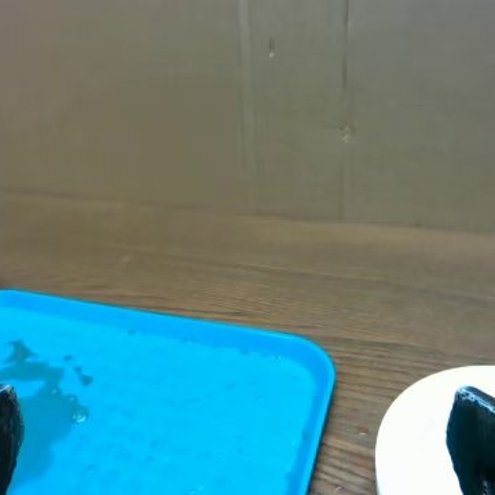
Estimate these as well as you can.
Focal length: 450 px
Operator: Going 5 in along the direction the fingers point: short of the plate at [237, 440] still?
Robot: Yes.
